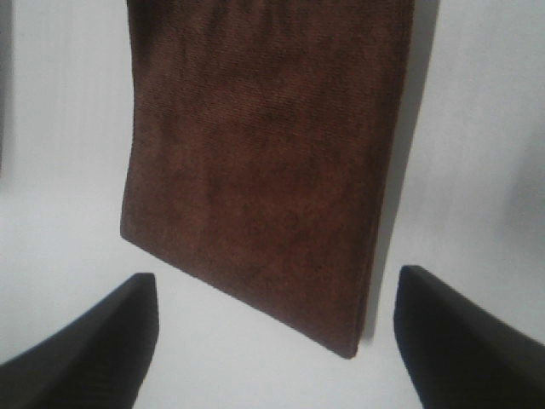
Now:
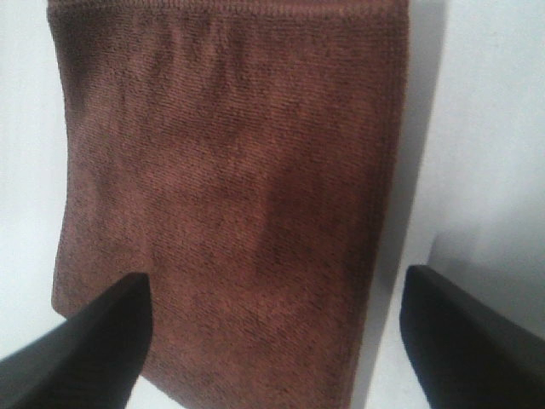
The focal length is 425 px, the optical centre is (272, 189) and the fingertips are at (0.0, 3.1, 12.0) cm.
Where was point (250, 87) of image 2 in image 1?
[292, 29]
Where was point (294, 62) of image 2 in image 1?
[327, 5]
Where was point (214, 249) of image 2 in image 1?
[261, 165]
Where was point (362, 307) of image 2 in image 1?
[380, 186]
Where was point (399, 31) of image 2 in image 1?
out of view
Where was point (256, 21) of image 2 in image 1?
out of view
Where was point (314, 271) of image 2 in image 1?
[342, 168]
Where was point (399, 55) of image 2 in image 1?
out of view
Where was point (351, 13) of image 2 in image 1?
out of view
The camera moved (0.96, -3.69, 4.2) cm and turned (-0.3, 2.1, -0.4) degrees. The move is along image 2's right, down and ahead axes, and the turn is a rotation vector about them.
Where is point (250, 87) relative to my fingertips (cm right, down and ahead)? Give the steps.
In image 1: (292, 29)
Lens distortion: small
With the camera's turn undone = (292, 29) rotated by (0.3, -2.1, 0.4) degrees = (278, 27)
Parallax in y = 27 - 87 = -60 px
Pixels from centre = 27 - 189 = -162 px
Depth = (focal length · move down - pixels from centre · move ahead) / parallax = (425 · (-3.69) - (-162) · 4.2) / (-60) = (-1568.25 - (-680.4)) / (-60) = -887.85 / (-60) = 14.8 cm
Right of the camera = (x - centre x) · depth / focal length = (250 - 272) · 14.8 / 425 = -0.8 cm
Down from the camera = (y - centre y) · depth / focal length = (87 - 189) · 14.8 / 425 = -3.6 cm
From the fingertips = (right, down, depth) - fingertips = (-0.8, -3.6, 14.8) - (0.0, 3.1, 12.0) = (-0.8, -6.7, 2.8) cm
Between the fingers? no
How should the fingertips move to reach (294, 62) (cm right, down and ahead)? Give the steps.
In image 1: (327, 5)
Lens distortion: small
With the camera's turn undone = (327, 5) rotated by (0.3, -2.1, 0.4) degrees = (313, 3)
Parallax in y = 3 - 62 = -59 px
Pixels from centre = 3 - 189 = -186 px
Depth = (focal length · move down - pixels from centre · move ahead) / parallax = (425 · (-3.69) - (-186) · 4.2) / (-59) = (-1568.25 - (-781.2)) / (-59) = -787.05 / (-59) = 13.3 cm
Right of the camera = (x - centre x) · depth / focal length = (294 - 272) · 13.3 / 425 = 0.7 cm
Down from the camera = (y - centre y) · depth / focal length = (62 - 189) · 13.3 / 425 = -4.0 cm
From the fingertips = (right, down, depth) - fingertips = (0.7, -4.0, 13.3) - (0.0, 3.1, 12.0) = (0.7, -7.1, 1.3) cm
Between the fingers? no
